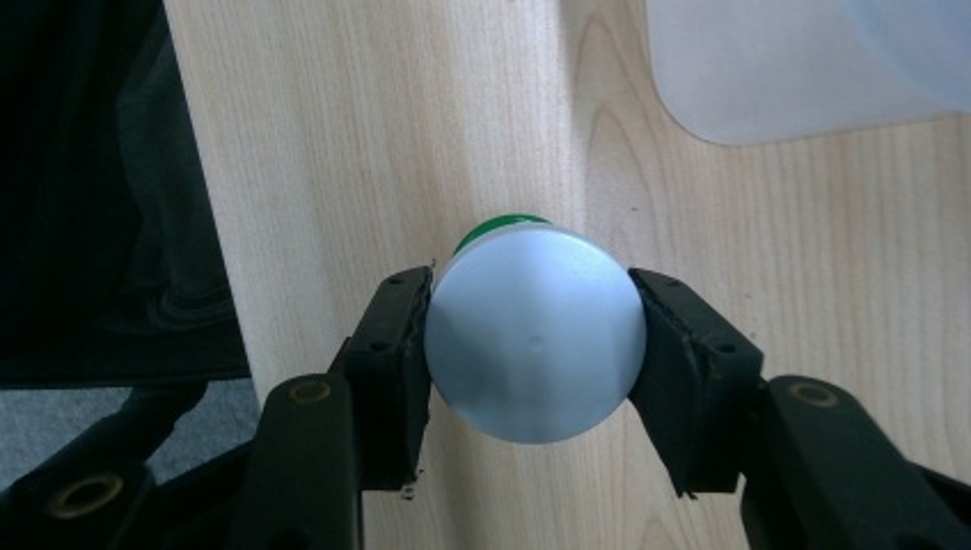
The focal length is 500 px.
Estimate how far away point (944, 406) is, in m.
0.175
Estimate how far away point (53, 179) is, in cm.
22.3
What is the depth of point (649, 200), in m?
0.164
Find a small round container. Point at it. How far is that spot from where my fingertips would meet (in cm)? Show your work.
Where the fingertips would meet: pixel (523, 312), depth ~ 11.2 cm
Small round container: pixel (534, 324), depth ~ 8.8 cm
Ahead = object depth - fingertip depth = 8.8 - 11.2 = -2.4 cm
Right of the fingertips ~ 0.0 cm
Down from the fingertips ~ 0.0 cm
Distance = sqrt(ahead**2 + right**2 + down**2) = sqrt((-2.4)**2 + 0.0**2 + 0.0**2) = 2.4 cm
